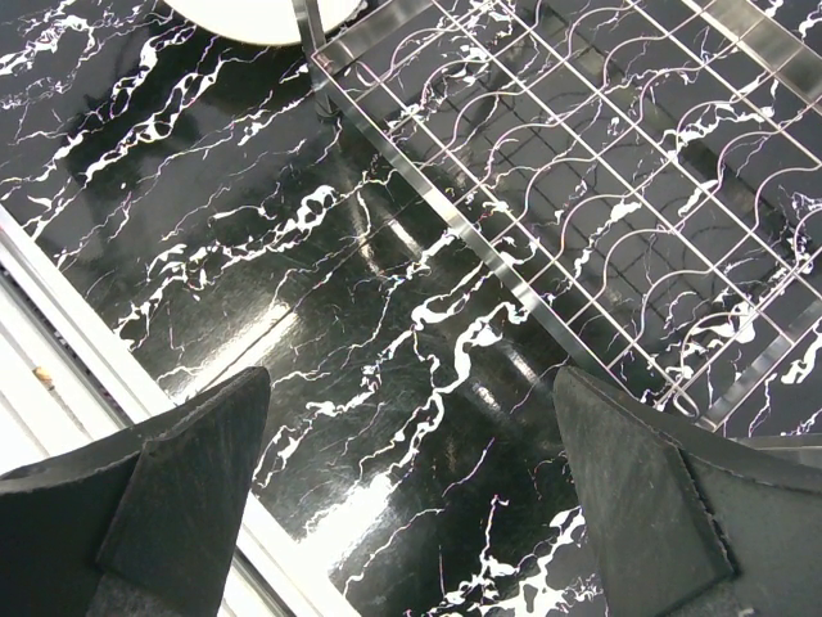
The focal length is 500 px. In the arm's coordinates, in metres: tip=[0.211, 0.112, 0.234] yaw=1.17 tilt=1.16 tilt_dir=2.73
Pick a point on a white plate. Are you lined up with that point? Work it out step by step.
White plate: at (261, 22)
Going straight down, the gripper lands at: (412, 428)
Error right in the image ≈ -0.125 m
Error up in the image ≈ 0.334 m
Image right, in the arm's axes = (cos(yaw), sin(yaw)) = (cos(1.17), sin(1.17)) = (0.390, 0.921)
Image up, in the arm's axes = (-sin(yaw), cos(yaw)) = (-0.921, 0.390)
Move = error right · image right + error up · image up = -0.125 · (0.390, 0.921) + 0.334 · (-0.921, 0.390) = (-0.356, 0.015) m
Goal = tip + move = (0.211, 0.112) + (-0.356, 0.015) = (-0.145, 0.127) m
Distance to move = √((-0.356)² + 0.015²) = 0.356 m
Lined up (within 0.02 m)? 0.356 ≥ 0.02, so no
